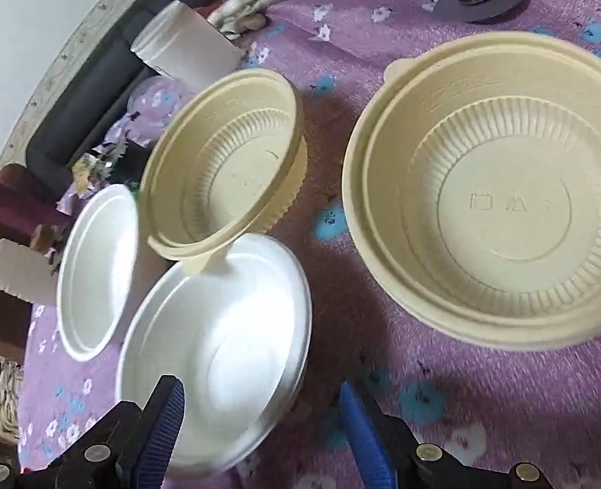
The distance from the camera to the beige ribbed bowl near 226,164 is 11 inches.
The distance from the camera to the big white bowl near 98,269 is 12 inches.
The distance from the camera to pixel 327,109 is 10 inches.
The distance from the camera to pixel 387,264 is 5 inches.
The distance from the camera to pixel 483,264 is 6 inches.
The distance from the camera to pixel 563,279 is 5 inches.
